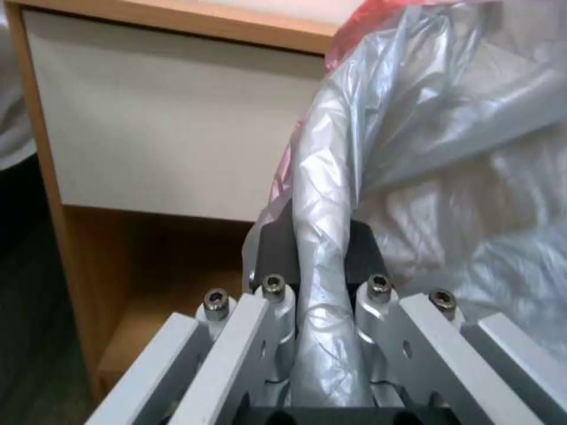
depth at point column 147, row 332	47.9 centimetres
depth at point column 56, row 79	27.0 centimetres
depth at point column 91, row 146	29.6 centimetres
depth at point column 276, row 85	28.6 centimetres
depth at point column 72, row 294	36.6 centimetres
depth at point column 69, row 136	29.1 centimetres
